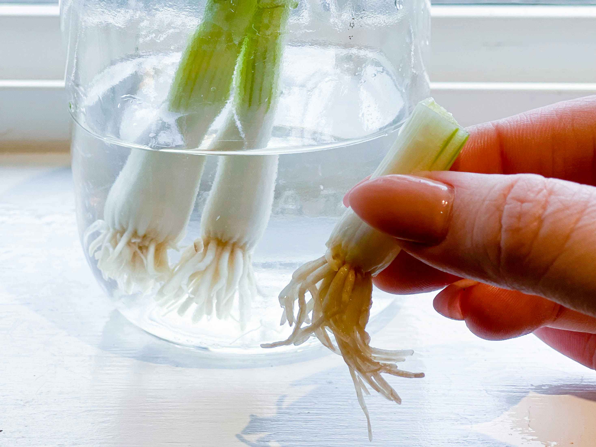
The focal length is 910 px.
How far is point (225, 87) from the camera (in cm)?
18.0
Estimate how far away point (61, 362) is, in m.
0.207
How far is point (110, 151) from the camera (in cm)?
19.6
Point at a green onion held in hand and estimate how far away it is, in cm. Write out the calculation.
Pixel: (366, 260)
Endpoints: (369, 437), (431, 98)
Size in the image = sqrt((431 - 369)^2 + (437 - 98)^2) = 345 px
Real size ≈ 6.4 cm
Depth = focal length * real size / size in the image = 910 * 6.4 / 345 = 16.9 cm
